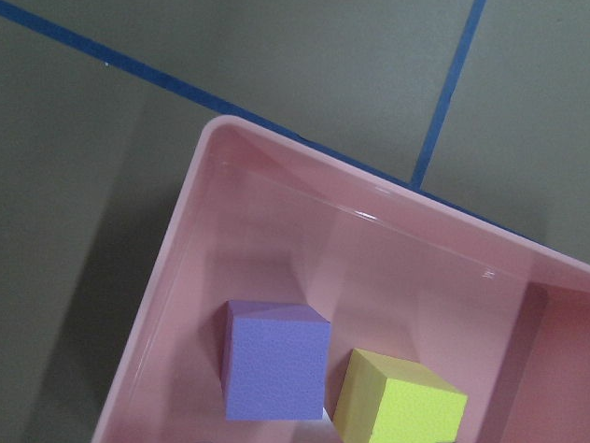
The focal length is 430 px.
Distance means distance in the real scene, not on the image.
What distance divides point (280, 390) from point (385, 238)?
0.486 ft

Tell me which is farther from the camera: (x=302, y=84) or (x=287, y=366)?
(x=302, y=84)

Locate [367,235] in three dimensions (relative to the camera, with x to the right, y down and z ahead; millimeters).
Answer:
(58, 12, 349)

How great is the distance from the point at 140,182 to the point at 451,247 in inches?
9.63

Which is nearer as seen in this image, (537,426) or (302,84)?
(302,84)

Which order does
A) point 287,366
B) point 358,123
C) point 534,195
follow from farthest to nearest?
point 534,195, point 358,123, point 287,366

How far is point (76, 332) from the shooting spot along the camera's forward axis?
1.000ft

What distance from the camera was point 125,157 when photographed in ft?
1.019

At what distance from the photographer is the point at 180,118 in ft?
1.044

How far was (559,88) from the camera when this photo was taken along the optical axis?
1.276ft

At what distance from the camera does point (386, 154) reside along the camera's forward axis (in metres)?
0.354

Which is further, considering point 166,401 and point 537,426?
point 537,426

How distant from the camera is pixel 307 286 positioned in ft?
1.113

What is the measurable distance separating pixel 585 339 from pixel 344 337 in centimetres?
19.3

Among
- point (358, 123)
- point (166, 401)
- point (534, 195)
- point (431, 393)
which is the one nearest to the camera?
point (431, 393)

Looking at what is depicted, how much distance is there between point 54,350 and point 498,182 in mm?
375

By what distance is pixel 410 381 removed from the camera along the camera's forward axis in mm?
293

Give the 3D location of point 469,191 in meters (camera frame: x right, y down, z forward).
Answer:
(0.149, -0.026, 0.371)

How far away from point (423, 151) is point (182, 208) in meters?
0.230

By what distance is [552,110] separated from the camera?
387 mm

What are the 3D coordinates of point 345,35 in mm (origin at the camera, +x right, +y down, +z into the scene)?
(40, -148, 345)

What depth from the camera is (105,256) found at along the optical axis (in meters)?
0.308

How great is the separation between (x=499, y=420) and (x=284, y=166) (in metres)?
0.298
